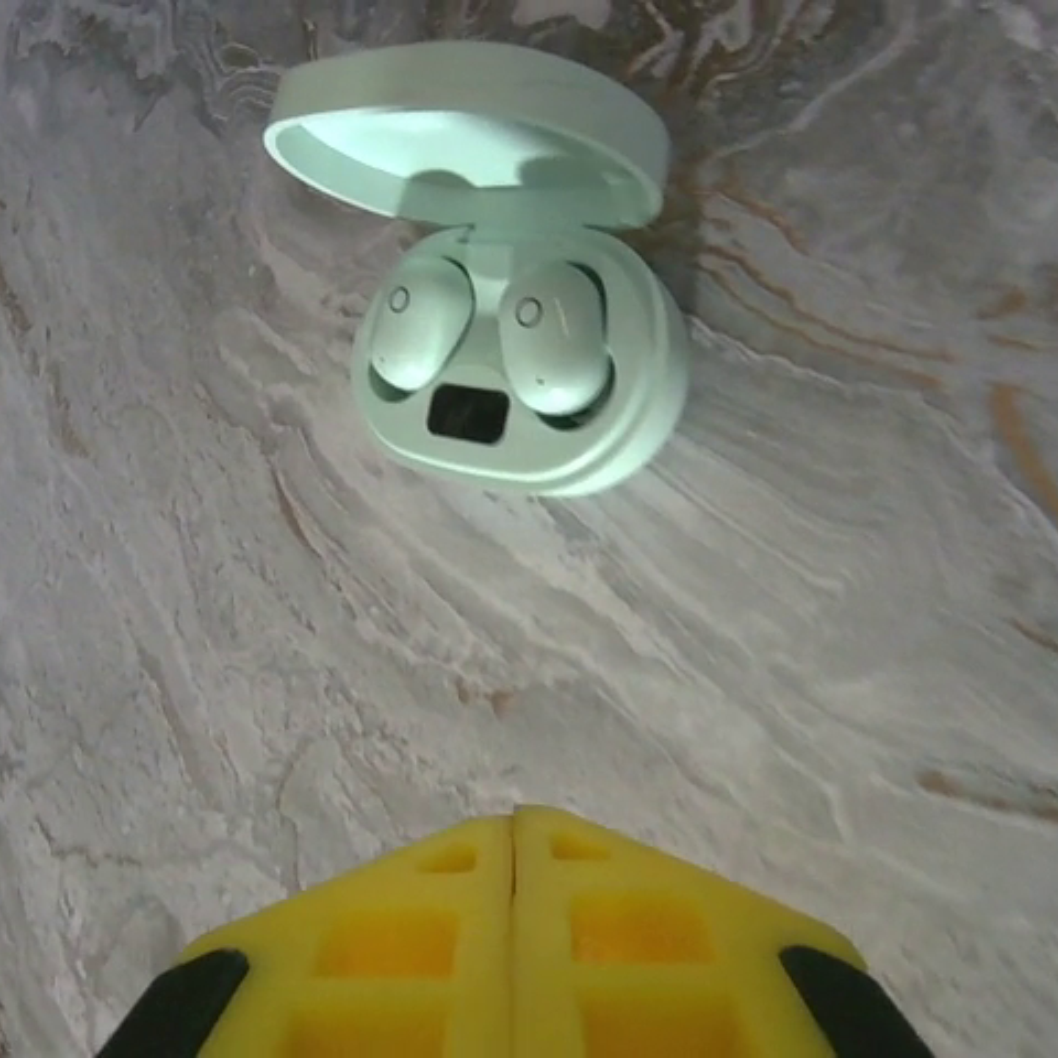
Input: Any idea how wide the earbud at pixel x=552, y=307 is (inches)? Number only.
Output: 0.6
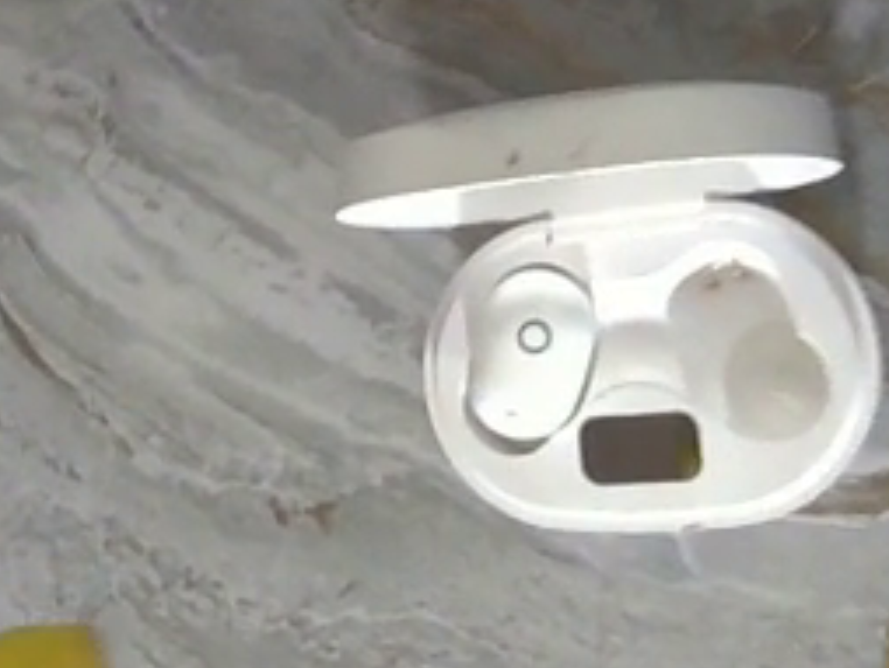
Input: Any idea how wide the charging case at pixel x=733, y=389 is (inches)? Number only.
Output: 2.2
